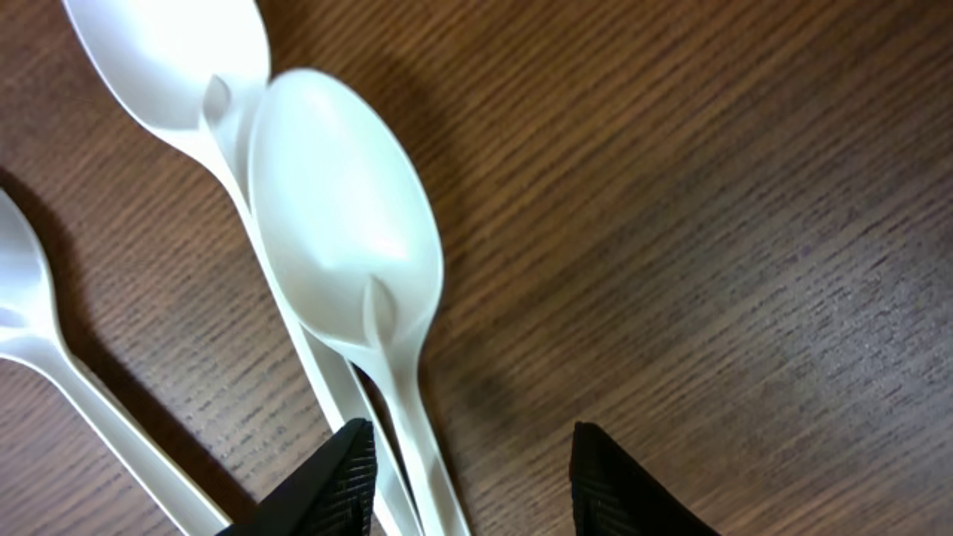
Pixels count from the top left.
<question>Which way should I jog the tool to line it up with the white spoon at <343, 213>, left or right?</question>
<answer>Left.</answer>
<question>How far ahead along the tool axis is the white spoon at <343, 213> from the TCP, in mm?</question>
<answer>About 23 millimetres.</answer>
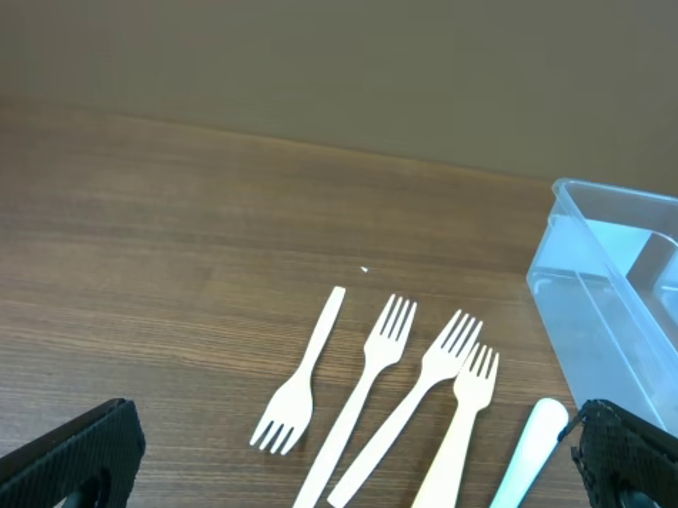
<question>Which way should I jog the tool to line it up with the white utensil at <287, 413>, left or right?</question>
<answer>Left.</answer>
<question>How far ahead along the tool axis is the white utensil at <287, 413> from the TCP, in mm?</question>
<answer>About 137 millimetres.</answer>
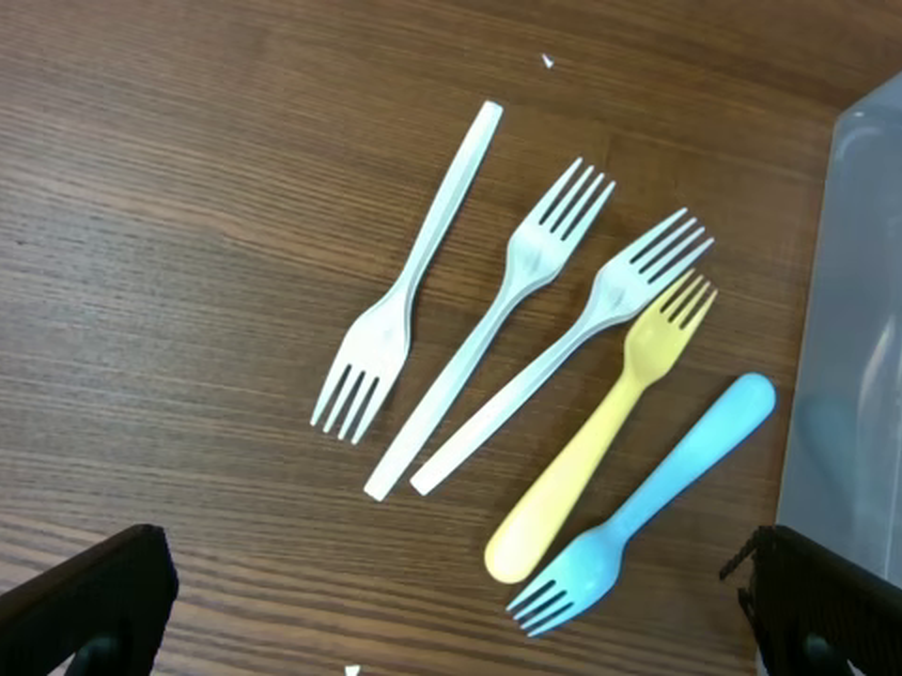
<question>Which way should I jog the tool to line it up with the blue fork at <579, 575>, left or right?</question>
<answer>Right.</answer>
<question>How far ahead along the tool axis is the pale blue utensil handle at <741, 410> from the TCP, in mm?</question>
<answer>About 163 millimetres.</answer>
